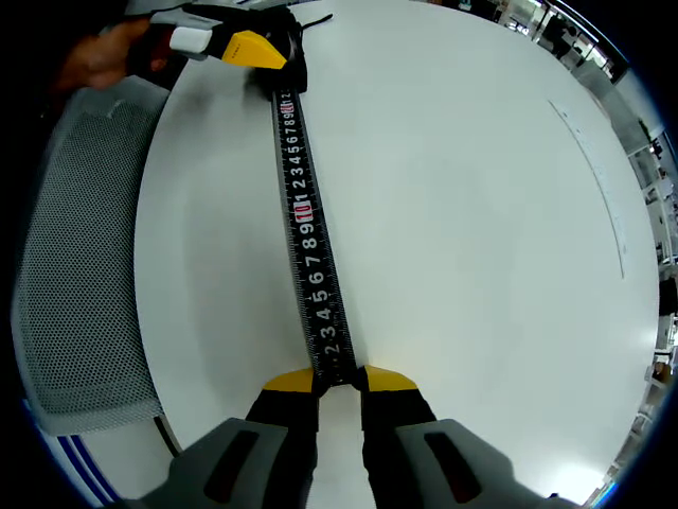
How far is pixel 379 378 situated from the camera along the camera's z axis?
0.091 metres

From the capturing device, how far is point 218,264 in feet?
0.457

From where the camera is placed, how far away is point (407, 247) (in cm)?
13.6

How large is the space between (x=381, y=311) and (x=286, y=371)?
0.234ft

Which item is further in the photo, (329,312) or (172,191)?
(172,191)

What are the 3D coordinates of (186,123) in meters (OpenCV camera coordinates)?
(-0.171, -0.154, 0.166)

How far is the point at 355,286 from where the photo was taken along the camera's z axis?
13.3cm

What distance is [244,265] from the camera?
138 mm

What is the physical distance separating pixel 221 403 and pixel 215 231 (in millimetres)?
128

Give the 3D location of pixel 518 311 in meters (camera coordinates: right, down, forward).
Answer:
(0.131, 0.036, 0.125)

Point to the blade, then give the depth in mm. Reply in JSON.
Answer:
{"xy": [308, 244], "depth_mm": 124}

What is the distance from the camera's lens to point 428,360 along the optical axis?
0.408ft

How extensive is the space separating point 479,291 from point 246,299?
0.154 meters

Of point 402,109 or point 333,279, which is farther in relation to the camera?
point 402,109

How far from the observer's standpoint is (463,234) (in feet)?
0.443

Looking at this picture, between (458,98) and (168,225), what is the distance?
29.5 centimetres

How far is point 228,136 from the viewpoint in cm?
15.7
